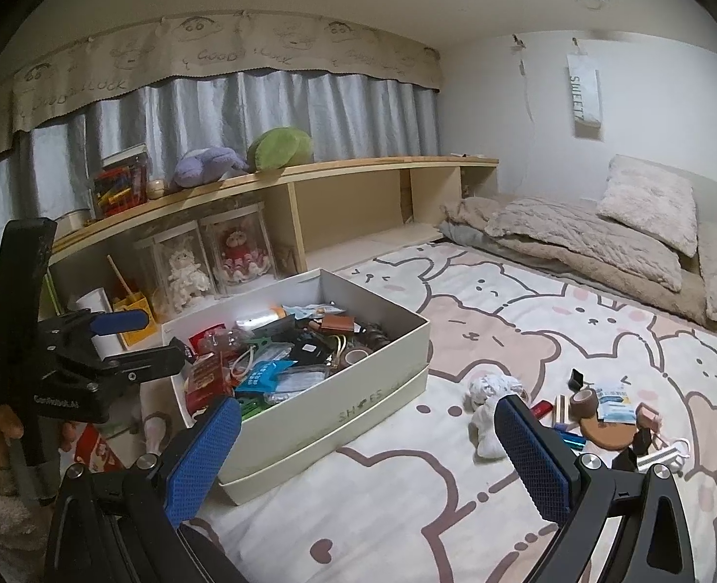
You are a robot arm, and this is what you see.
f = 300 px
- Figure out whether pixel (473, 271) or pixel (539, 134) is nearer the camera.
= pixel (473, 271)
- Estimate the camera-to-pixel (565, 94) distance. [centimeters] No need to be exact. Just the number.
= 81
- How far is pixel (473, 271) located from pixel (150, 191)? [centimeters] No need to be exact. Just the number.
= 81
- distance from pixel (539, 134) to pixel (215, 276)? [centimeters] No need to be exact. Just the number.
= 134
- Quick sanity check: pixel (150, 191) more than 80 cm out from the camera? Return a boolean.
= False
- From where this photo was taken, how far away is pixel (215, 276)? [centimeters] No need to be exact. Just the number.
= 70
